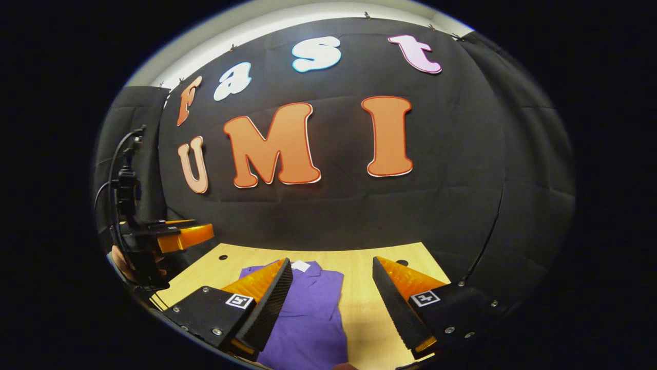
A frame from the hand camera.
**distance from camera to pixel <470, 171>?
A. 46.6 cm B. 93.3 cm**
A. 46.6 cm

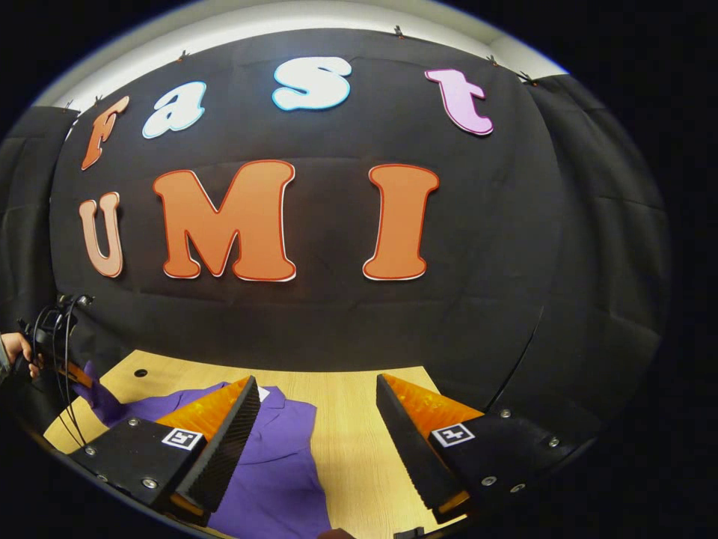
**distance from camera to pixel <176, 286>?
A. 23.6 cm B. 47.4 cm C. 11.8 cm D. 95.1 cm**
B. 47.4 cm

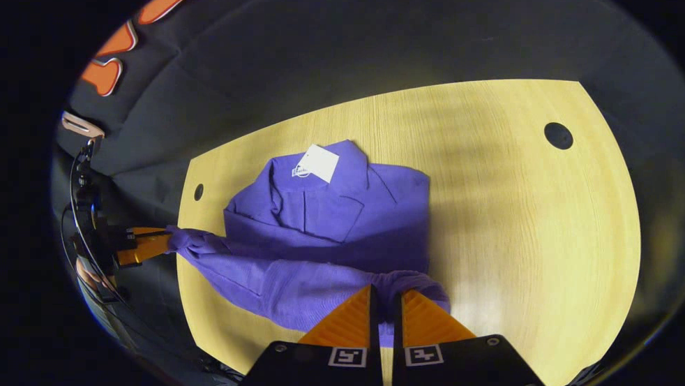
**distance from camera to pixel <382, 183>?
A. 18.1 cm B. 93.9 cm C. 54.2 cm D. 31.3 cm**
D. 31.3 cm

